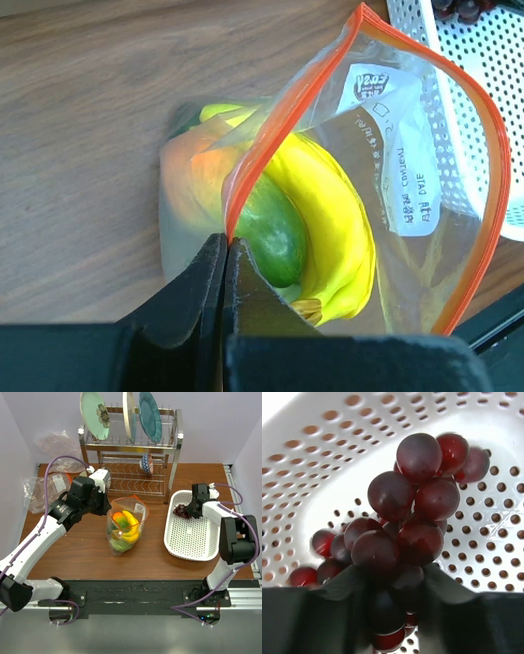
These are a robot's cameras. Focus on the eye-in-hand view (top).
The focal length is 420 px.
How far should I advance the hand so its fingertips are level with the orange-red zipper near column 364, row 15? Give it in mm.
91

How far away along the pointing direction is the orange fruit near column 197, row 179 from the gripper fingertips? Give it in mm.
90

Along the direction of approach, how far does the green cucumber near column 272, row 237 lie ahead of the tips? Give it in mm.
64

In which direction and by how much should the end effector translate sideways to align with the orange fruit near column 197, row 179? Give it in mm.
left: 25

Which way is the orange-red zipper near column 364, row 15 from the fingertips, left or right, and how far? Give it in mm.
right: 58

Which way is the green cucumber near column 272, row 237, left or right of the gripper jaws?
right

